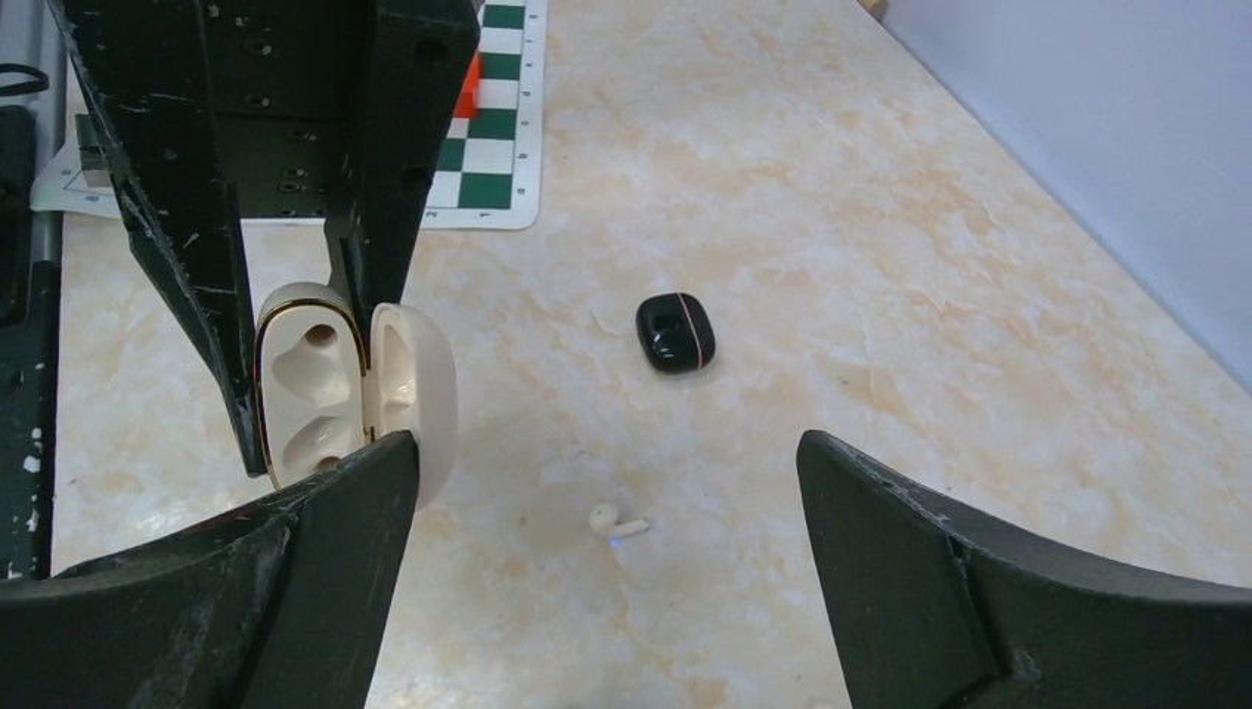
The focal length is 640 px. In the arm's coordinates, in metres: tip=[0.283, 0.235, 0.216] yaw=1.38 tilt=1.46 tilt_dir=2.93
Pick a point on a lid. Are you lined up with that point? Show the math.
Lid: pixel (411, 350)
Spot straight below the gripper: (568, 625)
Offset right in the image ≈ -0.046 m
Offset up in the image ≈ 0.016 m
Image right, in the arm's axes = (cos(yaw), sin(yaw)) = (cos(1.38), sin(1.38)) = (0.190, 0.982)
Image up, in the arm's axes = (-sin(yaw), cos(yaw)) = (-0.982, 0.190)
Move = offset right · image right + offset up · image up = -0.046 · (0.190, 0.982) + 0.016 · (-0.982, 0.190) = (-0.024, -0.042) m
Target = tip + move = (0.283, 0.235) + (-0.024, -0.042) = (0.259, 0.193) m
Length of the move = √((-0.024)² + (-0.042)²) = 0.048 m
Lined up (within 0.02 m)? 0.048 ≥ 0.02, so no
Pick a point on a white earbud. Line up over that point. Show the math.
White earbud: pixel (606, 528)
Spot straight below the gripper: (568, 625)
Offset right in the image ≈ 0.016 m
Offset up in the image ≈ 0.047 m
Image right, in the arm's axes = (cos(yaw), sin(yaw)) = (cos(1.38), sin(1.38)) = (0.190, 0.982)
Image up, in the arm's axes = (-sin(yaw), cos(yaw)) = (-0.982, 0.190)
Move = offset right · image right + offset up · image up = 0.016 · (0.190, 0.982) + 0.047 · (-0.982, 0.190) = (-0.043, 0.025) m
Target = tip + move = (0.283, 0.235) + (-0.043, 0.025) = (0.240, 0.260) m
Length of the move = √((-0.043)² + 0.025²) = 0.050 m
Lined up before moving (within 0.02 m)? 0.050 ≥ 0.02, so no
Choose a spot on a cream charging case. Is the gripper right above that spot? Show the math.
Cream charging case: pixel (341, 399)
Spot straight below the gripper: (568, 625)
Offset right in the image ≈ -0.063 m
Offset up in the image ≈ 0.008 m
Image right, in the arm's axes = (cos(yaw), sin(yaw)) = (cos(1.38), sin(1.38)) = (0.190, 0.982)
Image up, in the arm's axes = (-sin(yaw), cos(yaw)) = (-0.982, 0.190)
Move = offset right · image right + offset up · image up = -0.063 · (0.190, 0.982) + 0.008 · (-0.982, 0.190) = (-0.020, -0.060) m
Target = tip + move = (0.283, 0.235) + (-0.020, -0.060) = (0.263, 0.175) m
Length of the move = √((-0.020)² + (-0.060)²) = 0.063 m
Lined up (within 0.02 m)? 0.063 ≥ 0.02, so no
